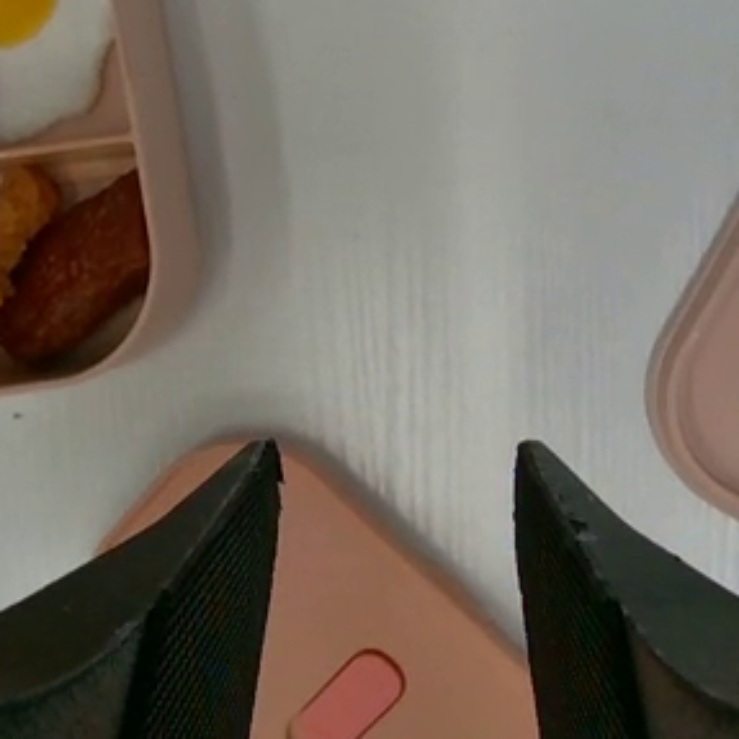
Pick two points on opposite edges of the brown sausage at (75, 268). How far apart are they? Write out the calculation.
True size ≈ 3.3 cm
Edge pixels: (45, 231), (112, 315)
Size in pixels = √((112 − 45)² + (315 − 231)²) = 107 px
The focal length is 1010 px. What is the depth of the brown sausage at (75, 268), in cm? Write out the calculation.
Depth = focal length × true size ÷ size in pixels = 1010 × 3.3 ÷ 107 = 31.1 cm
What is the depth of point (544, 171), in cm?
30.7
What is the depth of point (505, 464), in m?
0.316
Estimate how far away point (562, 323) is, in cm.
31.0
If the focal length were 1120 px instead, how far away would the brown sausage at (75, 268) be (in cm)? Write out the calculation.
Depth = focal length × true size ÷ size in pixels = 1120 × 3.3 ÷ 107 = 34.5 cm
